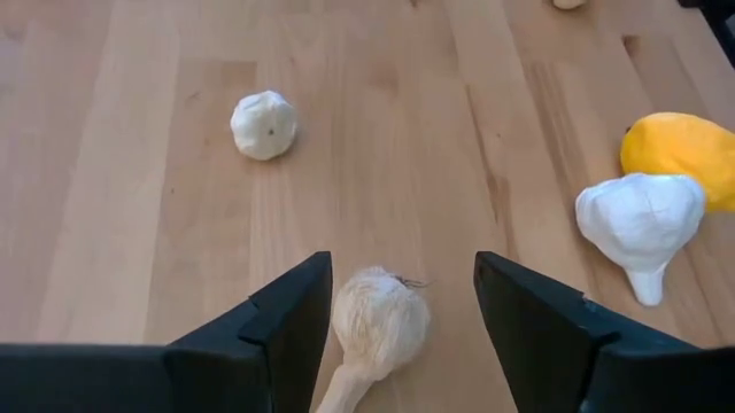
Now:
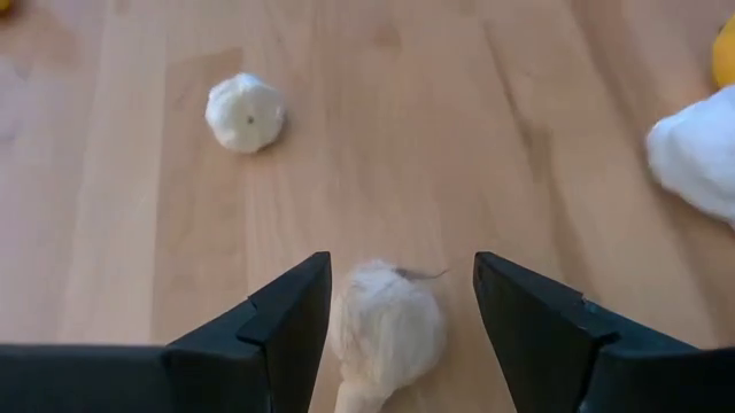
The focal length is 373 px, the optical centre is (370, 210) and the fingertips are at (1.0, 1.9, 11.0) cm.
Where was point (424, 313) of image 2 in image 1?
[420, 313]
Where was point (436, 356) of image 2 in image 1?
[422, 347]
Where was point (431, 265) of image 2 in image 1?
[414, 276]
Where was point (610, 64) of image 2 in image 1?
[555, 139]
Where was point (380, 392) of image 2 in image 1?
[377, 374]
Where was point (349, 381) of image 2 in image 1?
[348, 365]
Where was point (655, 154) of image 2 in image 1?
[581, 213]
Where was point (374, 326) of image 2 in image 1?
[384, 318]
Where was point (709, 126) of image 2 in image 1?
[619, 200]
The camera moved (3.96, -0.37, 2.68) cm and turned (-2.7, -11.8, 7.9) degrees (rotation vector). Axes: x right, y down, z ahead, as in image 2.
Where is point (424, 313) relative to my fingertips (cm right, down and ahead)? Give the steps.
Match in image 1: (420, 313)
Lens distortion: small
With the camera's turn undone = (420, 313) rotated by (2.7, 11.8, -7.9) degrees = (514, 286)
Disparity in x = 514 - 424 = 90 px
Pixels from centre = 514 - 370 = 144 px
Depth = (focal length × move right - pixels from centre × move ahead) / disparity = (373 × 3.96 - 144 × 2.68) / 90 = (1477.08 - 385.92) / 90 = 1091.16 / 90 = 12.1 cm
Right of the camera = (x - centre x) × depth / focal length = (424 - 370) × 12.1 / 373 = 1.8 cm
Down from the camera = (y - centre y) × depth / focal length = (313 - 210) × 12.1 / 373 = 3.3 cm
Offset = (right, down, depth) - fingertips = (1.8, 3.3, 12.1) - (1.0, 1.9, 11.0) = (0.8, 1.4, 1.1) cm
Would the fingertips close on that exact spot? maybe
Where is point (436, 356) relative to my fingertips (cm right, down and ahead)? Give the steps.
Match in image 1: (422, 347)
Lens distortion: small
With the camera's turn undone = (422, 347) rotated by (2.7, 11.8, -7.9) degrees = (520, 320)
Disparity in x = 520 - 436 = 84 px
Pixels from centre = 520 - 370 = 150 px
Depth = (focal length × move right - pixels from centre × move ahead) / disparity = (373 × 3.96 - 150 × 2.68) / 84 = (1477.08 - 402) / 84 = 1075.08 / 84 = 12.8 cm
Right of the camera = (x - centre x) × depth / focal length = (436 - 370) × 12.8 / 373 = 2.3 cm
Down from the camera = (y - centre y) × depth / focal length = (356 - 210) × 12.8 / 373 = 5.0 cm
Offset = (right, down, depth) - fingertips = (2.3, 5.0, 12.8) - (1.0, 1.9, 11.0) = (1.3, 3.1, 1.8) cm
Would the fingertips close on that exact spot? no
